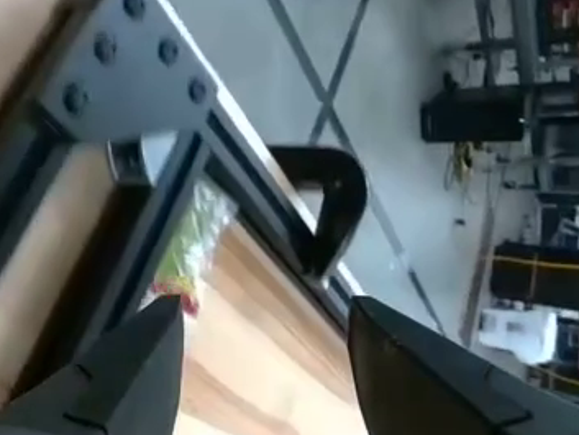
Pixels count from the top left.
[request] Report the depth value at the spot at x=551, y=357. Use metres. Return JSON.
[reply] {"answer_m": 5.19}
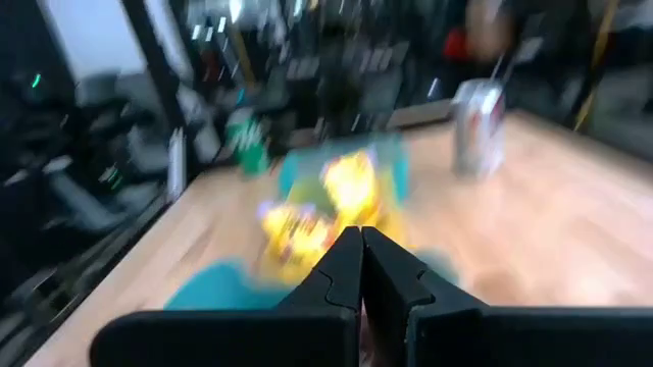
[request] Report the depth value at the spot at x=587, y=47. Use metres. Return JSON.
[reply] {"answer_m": 2.40}
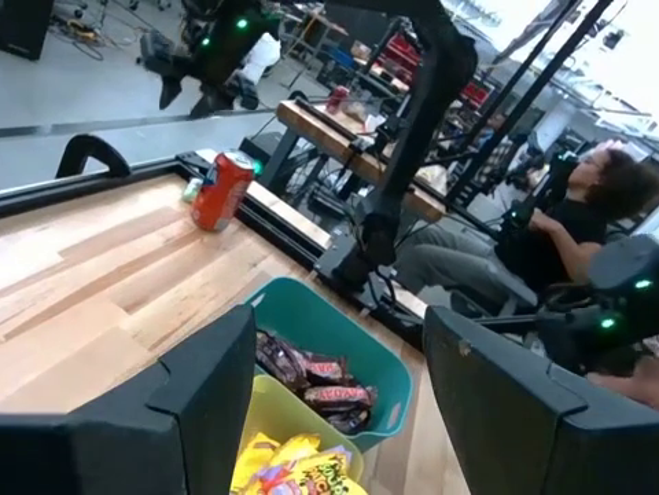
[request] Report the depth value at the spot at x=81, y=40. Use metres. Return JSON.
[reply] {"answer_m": 3.55}
